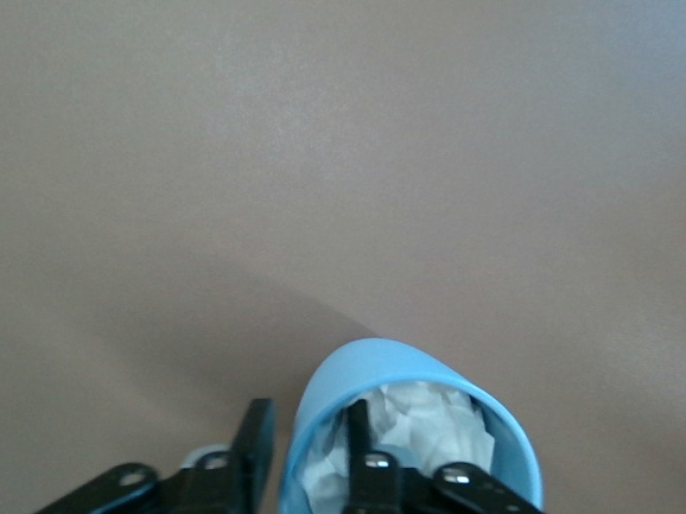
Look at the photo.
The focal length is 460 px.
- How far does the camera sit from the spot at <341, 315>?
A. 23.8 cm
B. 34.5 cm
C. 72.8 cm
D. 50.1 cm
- A.
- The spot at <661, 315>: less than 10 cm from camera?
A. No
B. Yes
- A.
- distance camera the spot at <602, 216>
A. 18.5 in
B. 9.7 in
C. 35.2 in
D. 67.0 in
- B.
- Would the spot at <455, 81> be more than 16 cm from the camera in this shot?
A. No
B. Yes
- B.
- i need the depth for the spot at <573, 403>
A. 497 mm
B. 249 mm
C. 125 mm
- B.
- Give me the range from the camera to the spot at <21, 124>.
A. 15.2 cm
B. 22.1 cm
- B.
